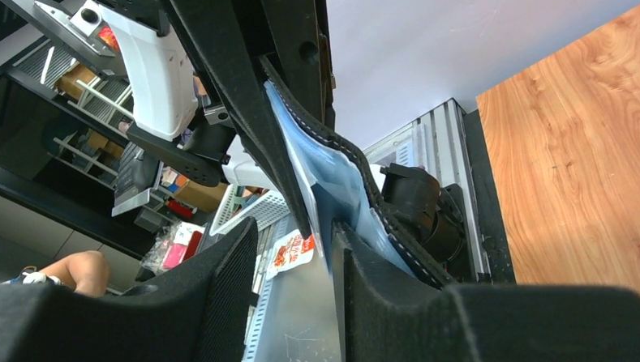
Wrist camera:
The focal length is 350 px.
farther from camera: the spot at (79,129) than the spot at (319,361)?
yes

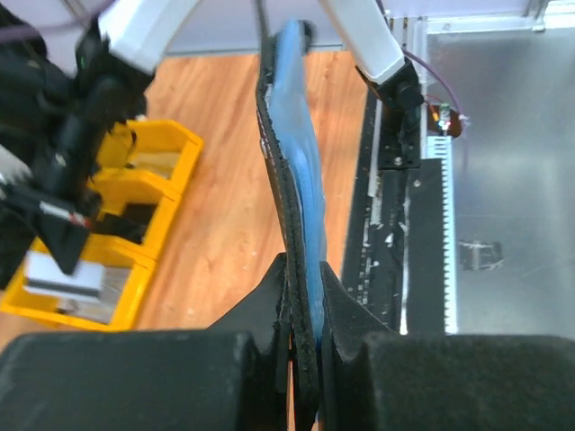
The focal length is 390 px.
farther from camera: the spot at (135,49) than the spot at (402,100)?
no

